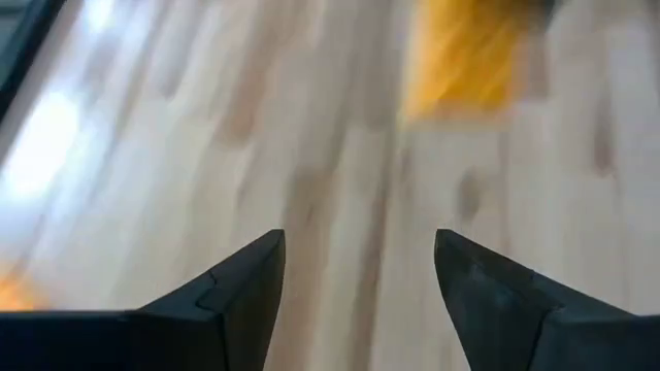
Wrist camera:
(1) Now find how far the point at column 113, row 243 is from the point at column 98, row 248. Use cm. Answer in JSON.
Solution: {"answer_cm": 1.5}
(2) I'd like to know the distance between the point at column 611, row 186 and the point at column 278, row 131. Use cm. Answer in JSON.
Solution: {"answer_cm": 28.1}
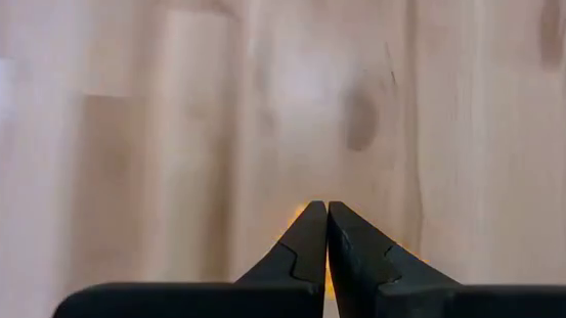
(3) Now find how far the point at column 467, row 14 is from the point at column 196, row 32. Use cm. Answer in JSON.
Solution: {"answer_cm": 14.5}
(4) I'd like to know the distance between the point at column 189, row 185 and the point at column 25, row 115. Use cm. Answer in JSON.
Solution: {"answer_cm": 9.3}
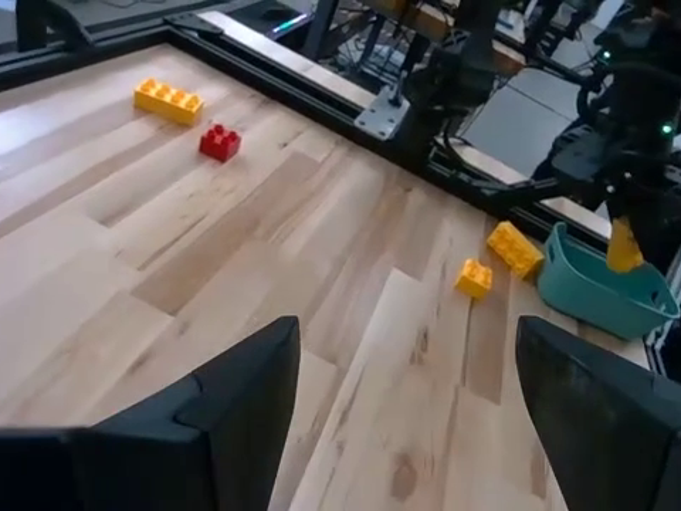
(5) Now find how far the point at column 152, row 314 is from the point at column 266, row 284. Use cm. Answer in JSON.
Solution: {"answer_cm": 9.3}
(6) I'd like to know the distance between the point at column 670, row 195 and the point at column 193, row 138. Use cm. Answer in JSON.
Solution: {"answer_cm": 47.1}
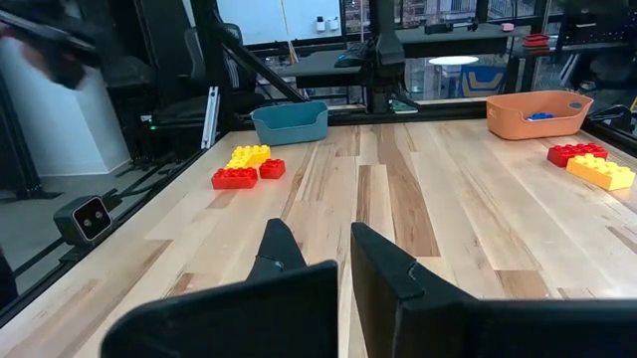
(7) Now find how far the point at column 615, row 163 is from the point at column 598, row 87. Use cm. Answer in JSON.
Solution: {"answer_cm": 322.9}
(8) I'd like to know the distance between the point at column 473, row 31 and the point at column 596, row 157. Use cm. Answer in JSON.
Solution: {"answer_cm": 69.9}
